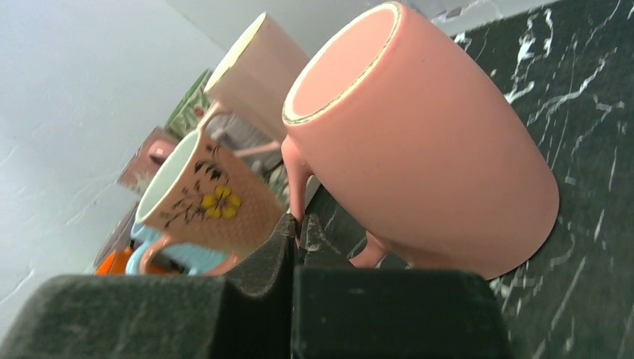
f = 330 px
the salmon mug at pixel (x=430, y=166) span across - 7cm
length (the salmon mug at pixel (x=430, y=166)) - 12cm
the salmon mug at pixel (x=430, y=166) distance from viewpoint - 10cm
